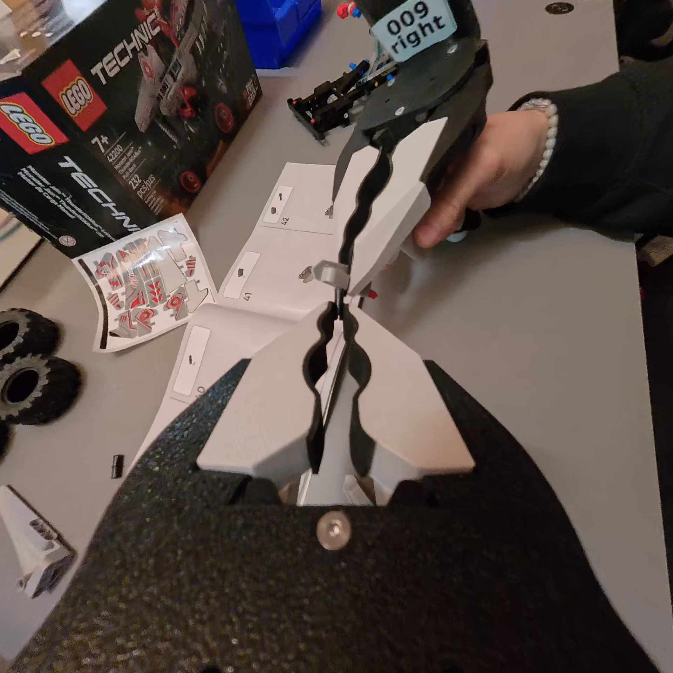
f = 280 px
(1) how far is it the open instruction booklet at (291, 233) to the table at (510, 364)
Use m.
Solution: 0.223 m
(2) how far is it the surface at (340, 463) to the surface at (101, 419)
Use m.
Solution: 0.194 m
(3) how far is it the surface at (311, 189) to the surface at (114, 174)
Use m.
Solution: 0.173 m
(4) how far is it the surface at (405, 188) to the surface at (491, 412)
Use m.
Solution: 0.154 m
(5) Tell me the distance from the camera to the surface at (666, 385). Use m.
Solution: 0.198 m
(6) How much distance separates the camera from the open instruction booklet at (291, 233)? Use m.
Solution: 0.280 m
